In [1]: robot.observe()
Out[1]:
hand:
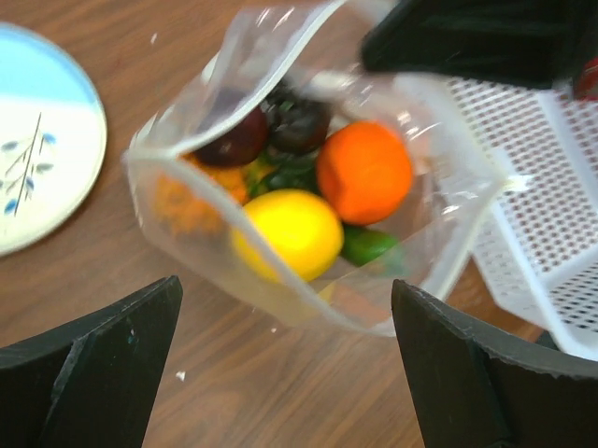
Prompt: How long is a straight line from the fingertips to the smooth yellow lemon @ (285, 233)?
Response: 8.5 cm.

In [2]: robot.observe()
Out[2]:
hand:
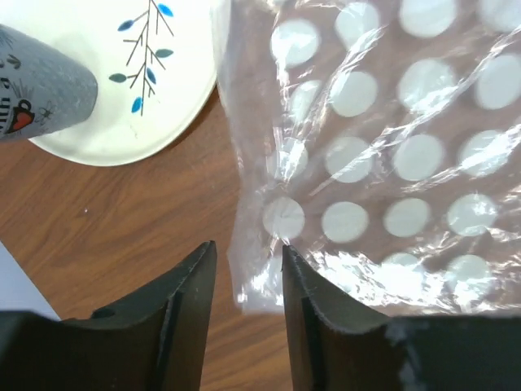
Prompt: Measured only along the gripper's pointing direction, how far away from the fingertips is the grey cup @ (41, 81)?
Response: 8.5 cm.

